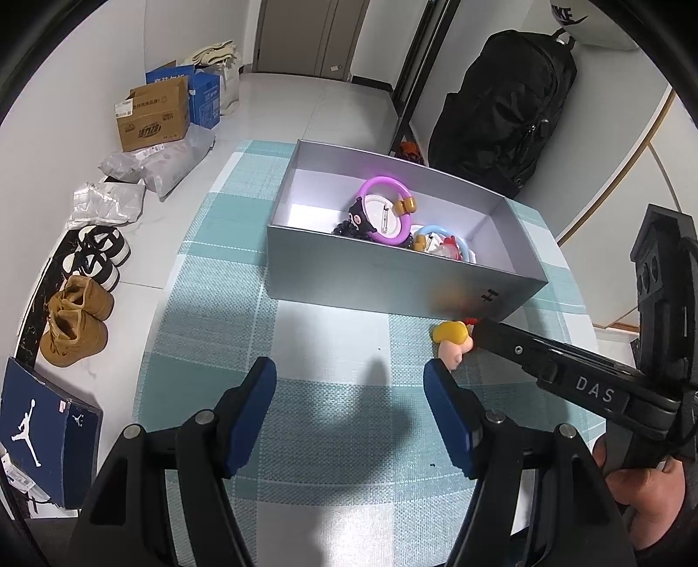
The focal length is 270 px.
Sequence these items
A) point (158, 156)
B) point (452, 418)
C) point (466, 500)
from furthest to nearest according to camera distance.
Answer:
point (158, 156), point (466, 500), point (452, 418)

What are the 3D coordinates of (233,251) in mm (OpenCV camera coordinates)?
(-82, -32, 177)

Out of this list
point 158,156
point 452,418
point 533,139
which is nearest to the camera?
point 452,418

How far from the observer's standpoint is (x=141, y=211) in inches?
26.39

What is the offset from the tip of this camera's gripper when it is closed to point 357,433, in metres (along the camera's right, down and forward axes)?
(0.005, 0.040, 0.005)

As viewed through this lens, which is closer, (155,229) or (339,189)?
(339,189)

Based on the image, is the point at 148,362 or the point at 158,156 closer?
the point at 148,362

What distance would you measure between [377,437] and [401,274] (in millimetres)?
92

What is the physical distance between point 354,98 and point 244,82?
2.808 feet

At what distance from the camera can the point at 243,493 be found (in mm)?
103

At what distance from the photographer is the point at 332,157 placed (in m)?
0.178

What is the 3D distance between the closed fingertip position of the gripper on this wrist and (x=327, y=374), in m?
0.024

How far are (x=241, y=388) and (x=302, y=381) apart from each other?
61mm

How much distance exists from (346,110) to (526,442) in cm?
176.1

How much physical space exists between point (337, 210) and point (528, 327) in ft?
0.662

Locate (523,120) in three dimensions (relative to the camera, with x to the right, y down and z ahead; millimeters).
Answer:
(306, -308, 316)

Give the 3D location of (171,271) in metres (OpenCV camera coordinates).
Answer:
(-0.122, -0.018, 0.156)

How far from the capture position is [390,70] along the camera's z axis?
5.435ft

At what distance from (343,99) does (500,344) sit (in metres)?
1.915

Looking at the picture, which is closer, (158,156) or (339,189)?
(339,189)

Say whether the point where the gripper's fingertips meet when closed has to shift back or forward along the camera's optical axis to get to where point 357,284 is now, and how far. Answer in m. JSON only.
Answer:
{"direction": "forward", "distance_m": 0.021}

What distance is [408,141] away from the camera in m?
1.103

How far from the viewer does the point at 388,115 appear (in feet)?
4.785

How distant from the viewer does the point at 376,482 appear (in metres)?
0.121

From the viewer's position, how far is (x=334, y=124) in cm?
120.3

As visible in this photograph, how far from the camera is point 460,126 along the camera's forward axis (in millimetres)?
438

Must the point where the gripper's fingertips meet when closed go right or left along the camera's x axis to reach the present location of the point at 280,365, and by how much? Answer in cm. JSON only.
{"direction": "left", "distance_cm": 3.8}
